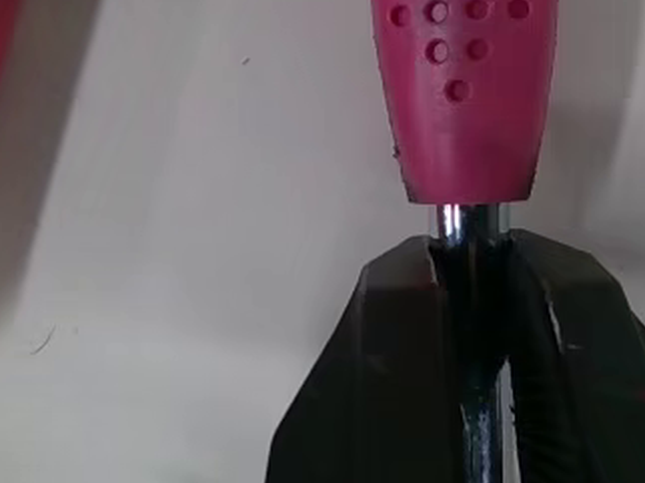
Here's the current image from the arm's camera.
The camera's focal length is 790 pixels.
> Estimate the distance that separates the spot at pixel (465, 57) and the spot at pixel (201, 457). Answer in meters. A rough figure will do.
0.07 meters.
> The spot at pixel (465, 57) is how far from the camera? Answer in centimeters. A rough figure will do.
8 centimeters.
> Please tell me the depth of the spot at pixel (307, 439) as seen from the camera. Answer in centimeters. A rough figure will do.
7 centimeters.
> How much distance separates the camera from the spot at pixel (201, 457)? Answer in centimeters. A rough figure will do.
11 centimeters.
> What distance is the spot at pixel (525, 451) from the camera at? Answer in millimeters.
82 millimeters.
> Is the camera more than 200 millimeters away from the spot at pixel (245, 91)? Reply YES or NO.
NO.
